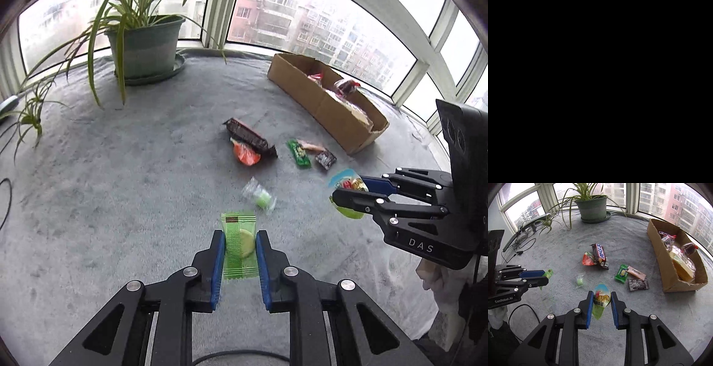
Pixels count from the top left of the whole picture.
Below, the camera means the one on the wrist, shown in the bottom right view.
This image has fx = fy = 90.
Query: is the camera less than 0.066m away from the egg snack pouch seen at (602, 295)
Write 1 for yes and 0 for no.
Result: 0
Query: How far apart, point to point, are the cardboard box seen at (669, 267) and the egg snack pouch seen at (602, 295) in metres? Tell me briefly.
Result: It's about 0.151m.
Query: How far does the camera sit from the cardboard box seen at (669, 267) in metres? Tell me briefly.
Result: Approximately 0.139m.
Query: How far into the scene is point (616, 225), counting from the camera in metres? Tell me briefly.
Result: Somewhere near 0.316m.
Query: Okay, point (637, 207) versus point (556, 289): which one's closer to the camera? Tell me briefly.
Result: That would be point (556, 289).
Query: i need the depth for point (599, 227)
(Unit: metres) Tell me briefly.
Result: It's 0.319m away.
